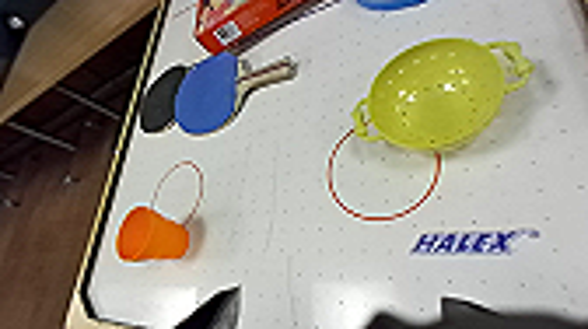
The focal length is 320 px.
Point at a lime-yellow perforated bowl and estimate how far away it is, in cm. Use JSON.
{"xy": [439, 85], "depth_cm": 33.5}
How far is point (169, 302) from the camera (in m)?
0.439
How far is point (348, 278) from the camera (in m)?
0.317
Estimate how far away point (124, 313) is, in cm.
48.4
